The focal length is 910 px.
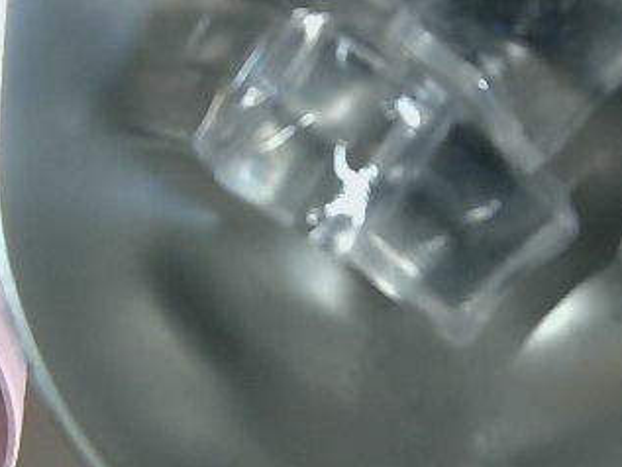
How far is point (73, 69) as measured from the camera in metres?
0.197

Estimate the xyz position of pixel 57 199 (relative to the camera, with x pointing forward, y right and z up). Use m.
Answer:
(0.183, -0.050, 0.007)

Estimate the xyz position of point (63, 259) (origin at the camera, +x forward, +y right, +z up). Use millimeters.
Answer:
(177, -47, -5)

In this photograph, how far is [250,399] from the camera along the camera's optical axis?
0.184 metres

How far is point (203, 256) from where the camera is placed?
20.8 cm

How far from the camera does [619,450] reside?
19.2 cm

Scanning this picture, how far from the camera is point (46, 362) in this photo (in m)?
0.157

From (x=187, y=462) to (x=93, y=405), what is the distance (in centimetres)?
1.9

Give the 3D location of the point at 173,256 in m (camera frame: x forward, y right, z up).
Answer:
(0.203, -0.030, -0.005)

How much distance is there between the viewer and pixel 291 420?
0.599ft

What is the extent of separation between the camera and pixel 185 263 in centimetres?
20.4

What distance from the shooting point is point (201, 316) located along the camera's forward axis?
0.642 ft

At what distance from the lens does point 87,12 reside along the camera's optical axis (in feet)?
0.660
